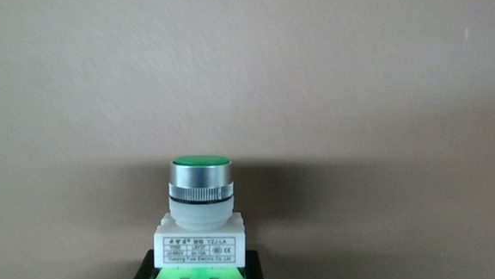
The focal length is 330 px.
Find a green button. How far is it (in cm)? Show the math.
Pixel: (216, 161)
Edge pixels: (174, 160), (229, 160)
Span in pixels = 229 - 174 = 55 px
Real span ≈ 2.3 cm
Depth = focal length * real span / span in pixels = 330 * 2.3 / 55 = 13.8 cm
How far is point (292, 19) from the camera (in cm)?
16.5
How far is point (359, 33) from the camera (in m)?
0.166
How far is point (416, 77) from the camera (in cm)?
16.9
